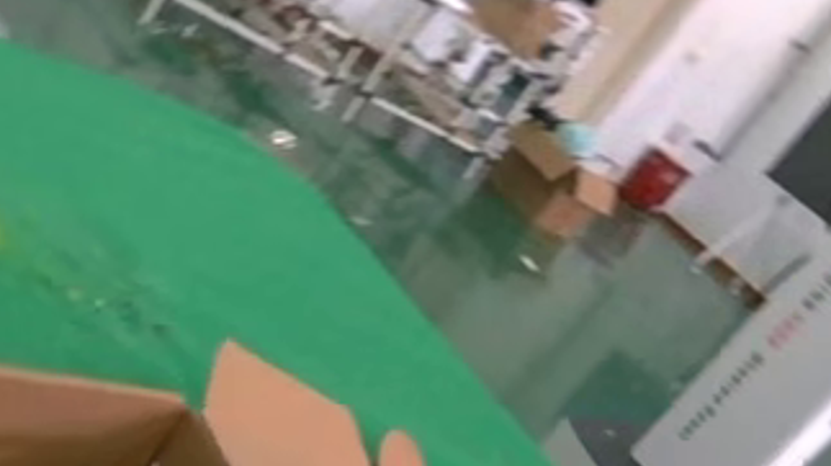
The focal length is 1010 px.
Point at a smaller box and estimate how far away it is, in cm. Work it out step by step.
Pixel: (536, 176)
Opposite edges: (507, 152), (591, 220)
Size in the image = sqrt((591 - 507)^2 + (220 - 152)^2) = 108 px
Physical size ≈ 59.5 cm
Depth = focal length * physical size / size in the image = 1010 * 59.5 / 108 = 556.4 cm
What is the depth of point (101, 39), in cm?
366.2
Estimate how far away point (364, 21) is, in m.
4.97
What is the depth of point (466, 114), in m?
5.58
